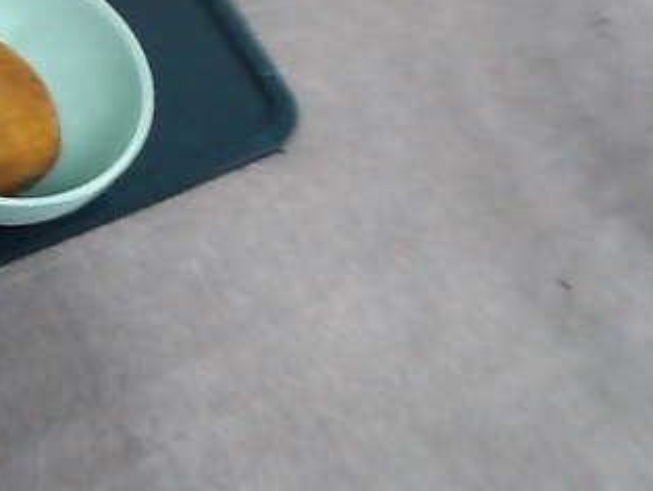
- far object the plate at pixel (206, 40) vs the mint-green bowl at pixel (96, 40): the plate
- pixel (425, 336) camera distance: 47 centimetres
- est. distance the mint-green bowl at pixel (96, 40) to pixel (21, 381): 16 centimetres
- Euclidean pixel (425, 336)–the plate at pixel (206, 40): 19 centimetres
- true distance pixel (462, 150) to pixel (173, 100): 17 centimetres
